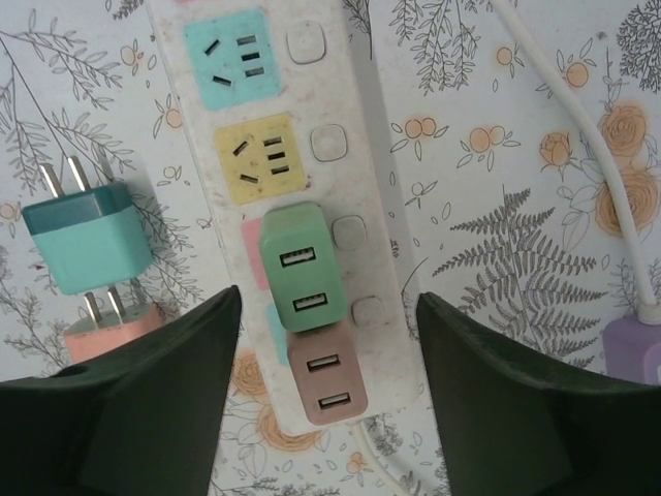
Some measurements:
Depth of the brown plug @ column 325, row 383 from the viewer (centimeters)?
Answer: roughly 15.6 cm
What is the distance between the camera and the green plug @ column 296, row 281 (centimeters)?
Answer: roughly 14.6 cm
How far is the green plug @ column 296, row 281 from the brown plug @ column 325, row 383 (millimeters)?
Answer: roughly 43 mm
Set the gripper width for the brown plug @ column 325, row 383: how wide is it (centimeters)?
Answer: roughly 2.5 cm
